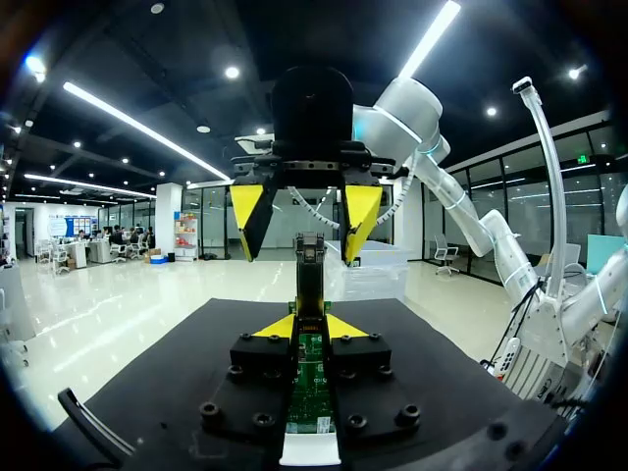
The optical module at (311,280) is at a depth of 11.8 cm.
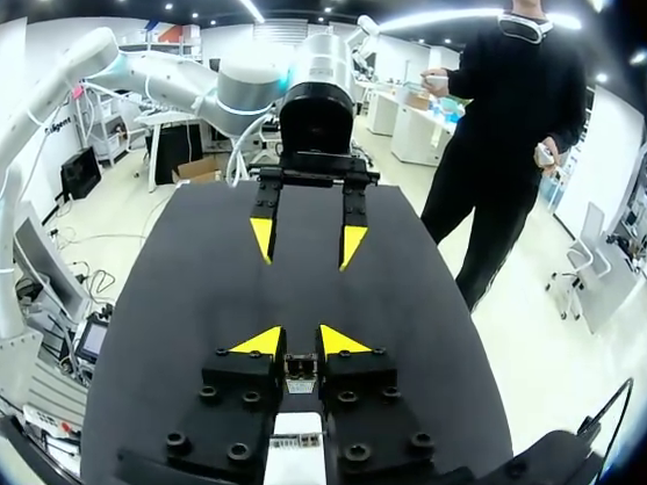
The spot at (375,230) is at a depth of 55.7 cm.
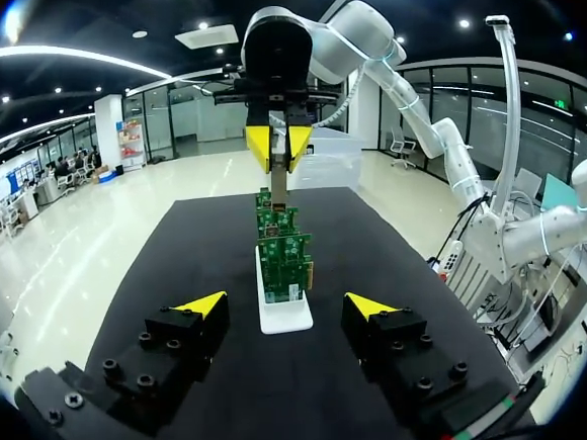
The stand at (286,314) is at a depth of 31.6 cm.
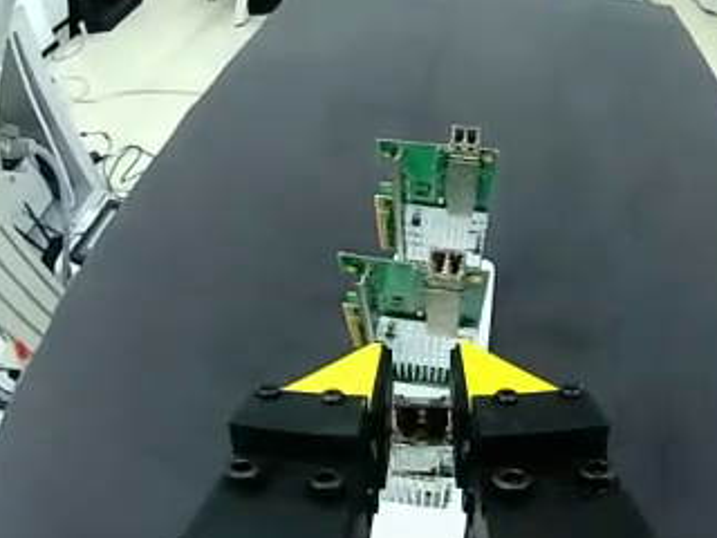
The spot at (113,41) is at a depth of 249.5 cm.
